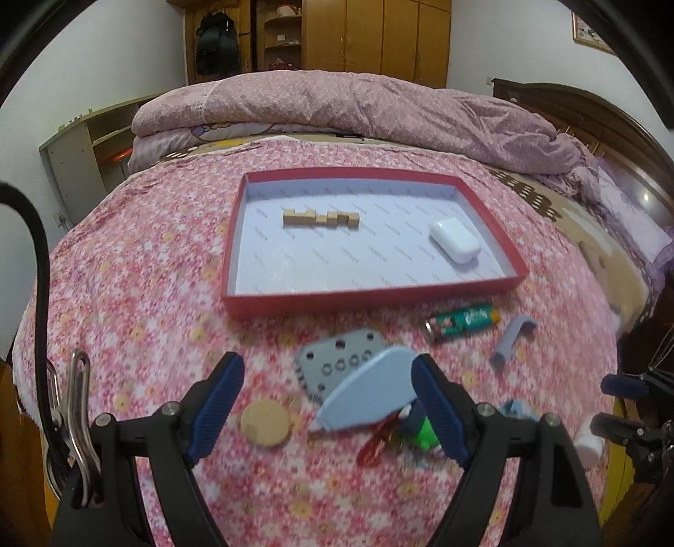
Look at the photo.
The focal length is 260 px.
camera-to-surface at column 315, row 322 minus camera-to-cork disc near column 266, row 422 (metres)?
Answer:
0.053 metres.
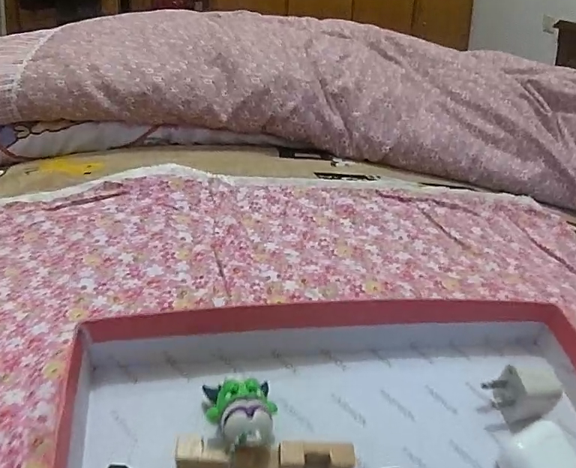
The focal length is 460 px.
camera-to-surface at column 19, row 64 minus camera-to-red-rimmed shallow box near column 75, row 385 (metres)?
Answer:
0.407 metres.
